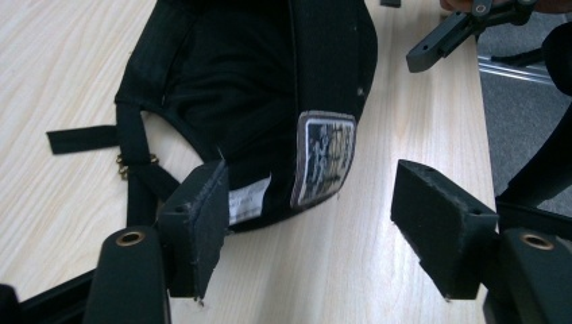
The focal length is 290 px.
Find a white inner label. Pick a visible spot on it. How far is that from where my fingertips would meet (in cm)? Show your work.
Where the fingertips would meet: at (311, 181), depth ≈ 11.4 cm
White inner label: at (248, 203), depth ≈ 18.8 cm
Forward = object depth - fingertip depth = 18.8 - 11.4 = 7.4 cm
Right of the fingertips ≈ -3.4 cm
Down from the fingertips ≈ 1.9 cm
Total distance = √(forward² + right² + down²) = √(7.4² + (-3.4)² + 1.9²) = 8.4 cm
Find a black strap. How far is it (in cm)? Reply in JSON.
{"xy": [81, 138], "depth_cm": 21.5}
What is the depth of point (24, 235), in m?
0.181
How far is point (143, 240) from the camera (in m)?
0.065
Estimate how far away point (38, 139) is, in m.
0.215
